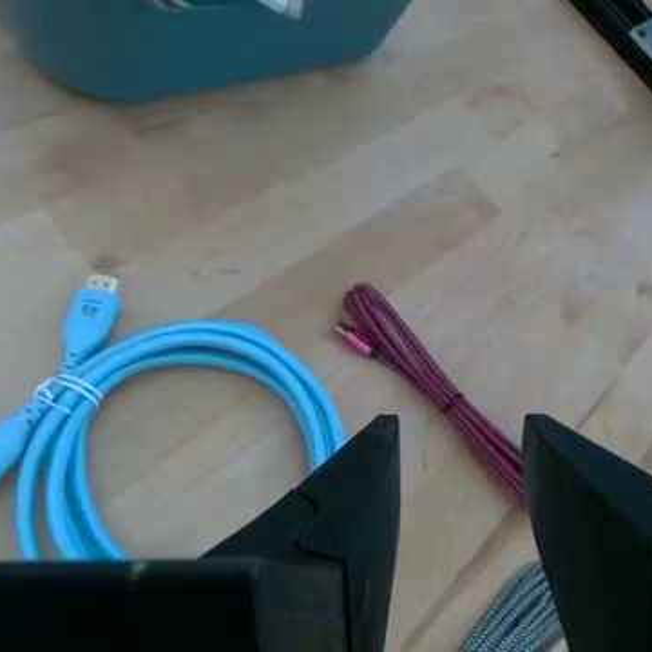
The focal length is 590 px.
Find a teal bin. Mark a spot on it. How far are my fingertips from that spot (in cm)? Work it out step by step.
Where the fingertips would meet: pixel (459, 434), depth: about 11.0 cm
Teal bin: pixel (133, 51), depth: about 30.1 cm
Ahead = object depth - fingertip depth = 30.1 - 11.0 = 19.1 cm
Right of the fingertips: about -15.1 cm
Down from the fingertips: about -16.4 cm
Distance = sqrt(ahead^2 + right^2 + down^2) = sqrt(19.1^2 + (-15.1)^2 + (-16.4)^2) = 29.4 cm
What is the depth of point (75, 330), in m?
0.266
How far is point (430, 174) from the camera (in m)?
0.414
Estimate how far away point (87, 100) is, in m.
0.329
